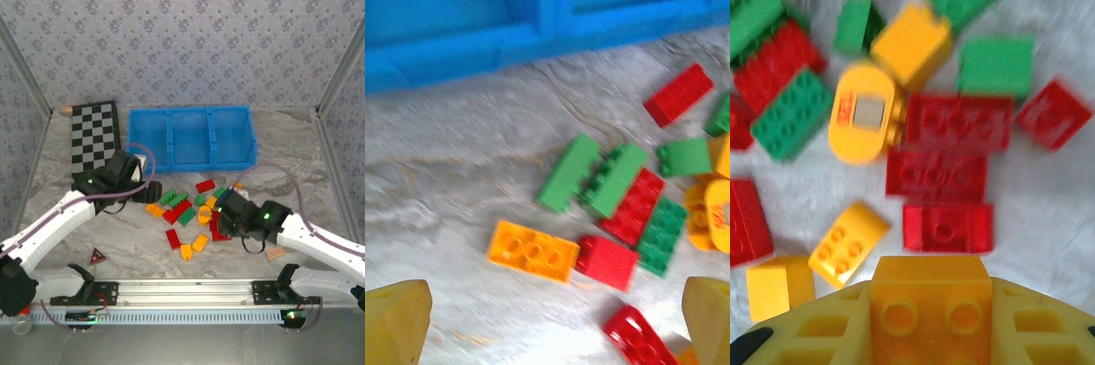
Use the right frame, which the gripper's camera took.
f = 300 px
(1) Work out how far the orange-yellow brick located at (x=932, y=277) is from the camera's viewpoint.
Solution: about 7.5 centimeters
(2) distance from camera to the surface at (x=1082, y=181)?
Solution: about 18.7 centimeters
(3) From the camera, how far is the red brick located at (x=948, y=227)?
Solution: about 18.7 centimeters
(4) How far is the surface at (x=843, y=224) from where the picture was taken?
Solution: about 20.7 centimeters
